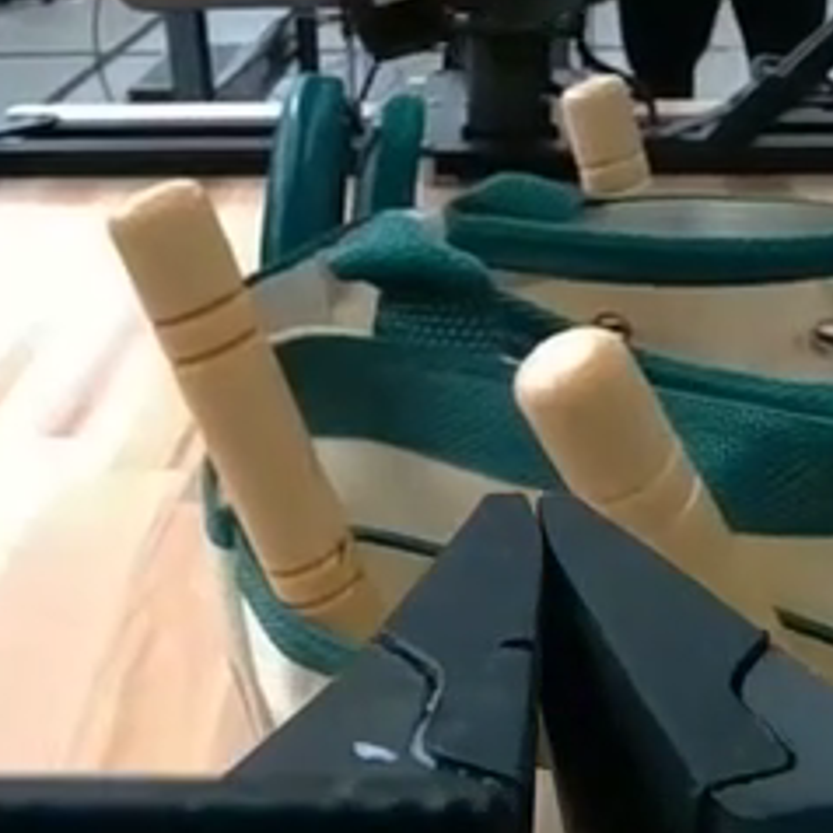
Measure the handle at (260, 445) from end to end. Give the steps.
True size ≈ 7.7 cm
Opposite edges: (148, 189), (343, 635)
Size in pixels = √((343 − 148)² + (635 − 189)²) = 487 px
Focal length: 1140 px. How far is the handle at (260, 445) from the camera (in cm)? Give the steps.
Depth = focal length × true size / size in pixels = 1140 × 7.7 / 487 = 18.0 cm
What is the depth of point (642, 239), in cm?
24.1
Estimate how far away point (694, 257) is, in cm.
24.0
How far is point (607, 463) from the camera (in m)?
0.14
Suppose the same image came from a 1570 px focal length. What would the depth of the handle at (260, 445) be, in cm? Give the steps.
Depth = focal length × true size / size in pixels = 1570 × 7.7 / 487 = 24.8 cm
